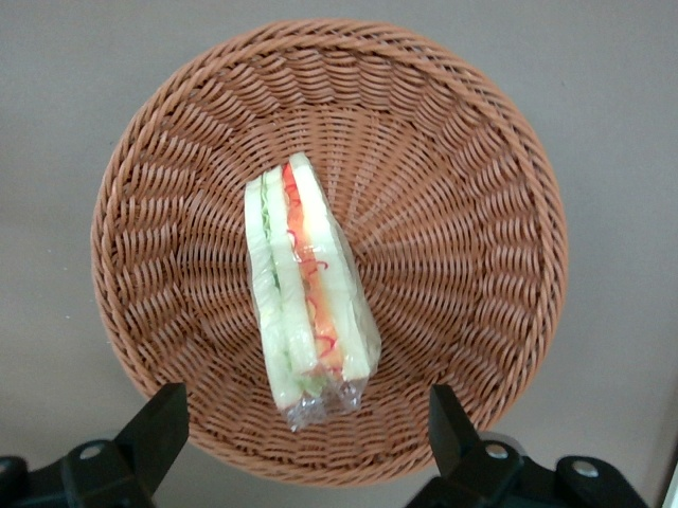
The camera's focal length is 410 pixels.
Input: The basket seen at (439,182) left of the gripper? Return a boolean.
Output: False
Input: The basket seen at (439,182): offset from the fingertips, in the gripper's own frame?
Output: 0.079 m to the right, then 0.084 m up, then 0.131 m forward
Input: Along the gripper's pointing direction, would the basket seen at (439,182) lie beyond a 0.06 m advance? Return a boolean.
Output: True
